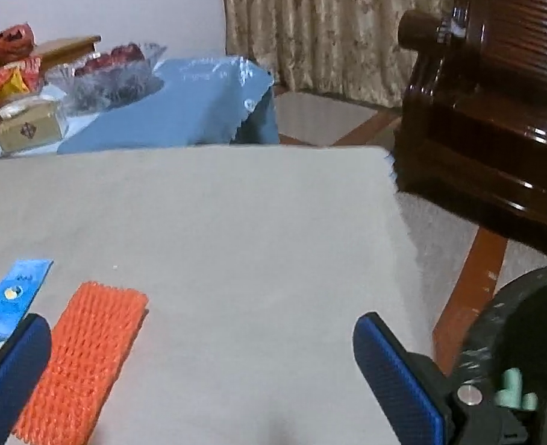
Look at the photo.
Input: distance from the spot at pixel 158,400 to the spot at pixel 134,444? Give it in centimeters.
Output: I'd say 3.3 centimeters.
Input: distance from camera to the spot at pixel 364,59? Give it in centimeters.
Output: About 191.5 centimeters from the camera.
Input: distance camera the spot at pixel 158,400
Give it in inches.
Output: Close to 7.9 inches.
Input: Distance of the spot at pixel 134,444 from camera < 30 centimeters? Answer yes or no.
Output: Yes.
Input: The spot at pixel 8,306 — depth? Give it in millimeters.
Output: The spot at pixel 8,306 sits about 244 millimeters away.
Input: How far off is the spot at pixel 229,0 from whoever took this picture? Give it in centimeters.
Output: I'd say 216.8 centimeters.
